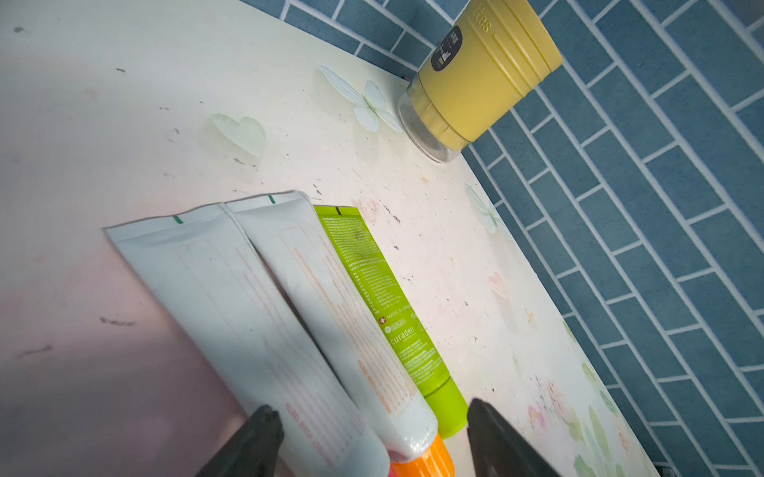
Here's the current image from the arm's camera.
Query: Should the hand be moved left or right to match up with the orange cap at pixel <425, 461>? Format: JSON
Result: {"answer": "right"}
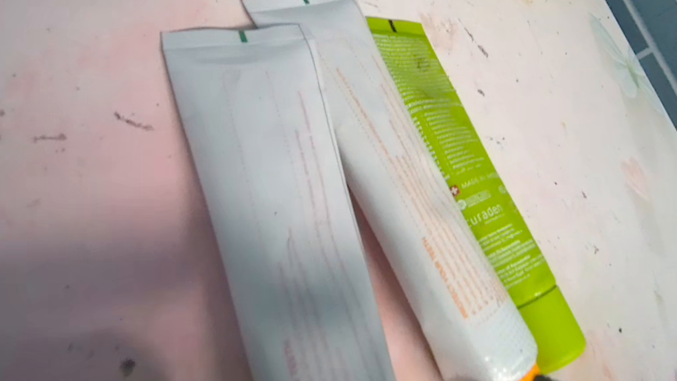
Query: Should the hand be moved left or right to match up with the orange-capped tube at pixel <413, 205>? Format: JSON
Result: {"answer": "right"}
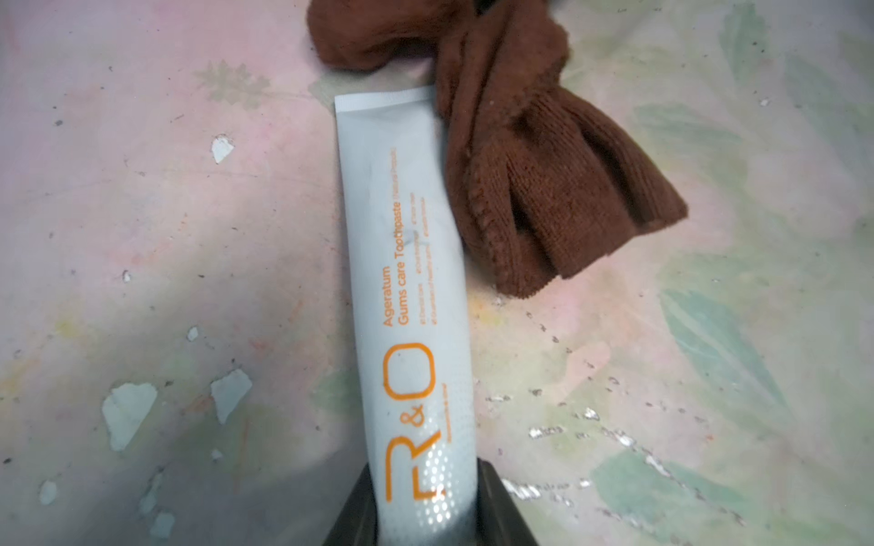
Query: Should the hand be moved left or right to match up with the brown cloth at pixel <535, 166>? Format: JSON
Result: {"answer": "right"}
